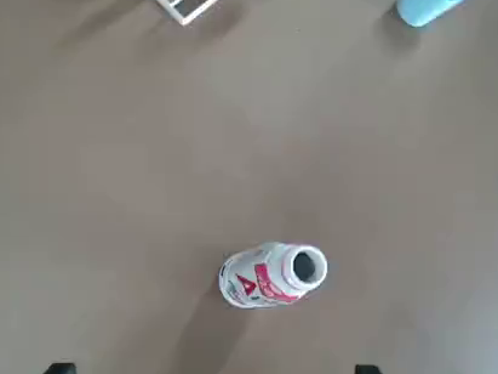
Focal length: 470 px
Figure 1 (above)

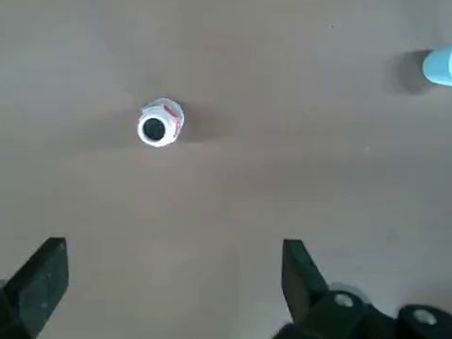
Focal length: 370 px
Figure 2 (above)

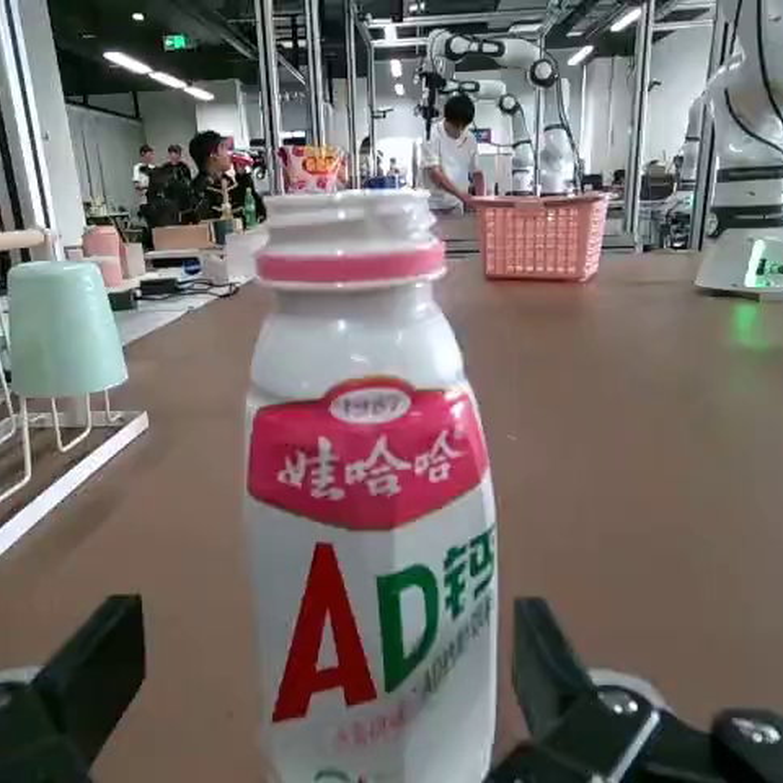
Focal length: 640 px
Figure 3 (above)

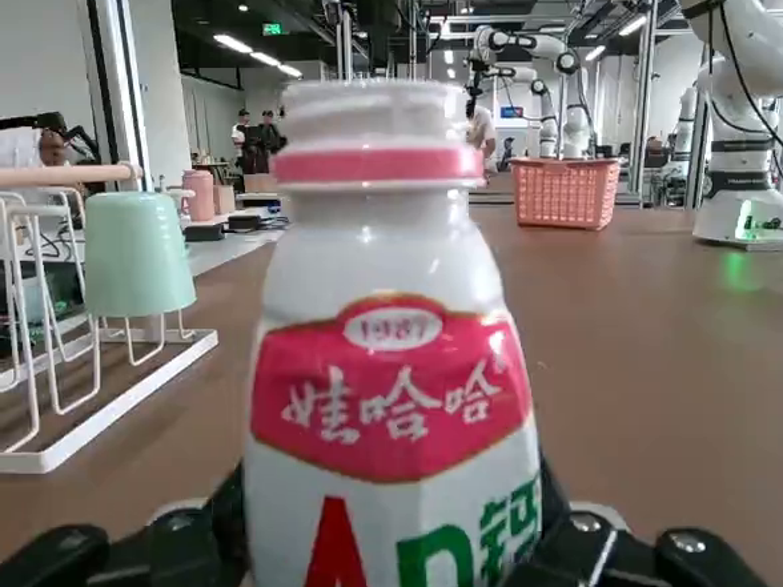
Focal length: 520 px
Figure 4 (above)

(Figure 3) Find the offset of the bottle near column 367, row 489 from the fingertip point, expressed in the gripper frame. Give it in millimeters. Right: 9 mm / up: 37 mm / back: 28 mm
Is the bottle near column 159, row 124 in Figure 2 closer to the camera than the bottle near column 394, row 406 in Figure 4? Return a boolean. False
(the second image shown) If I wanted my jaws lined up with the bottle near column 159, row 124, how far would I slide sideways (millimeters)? Left: 44 mm
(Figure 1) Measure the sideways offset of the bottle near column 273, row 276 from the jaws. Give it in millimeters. Right: 30 mm
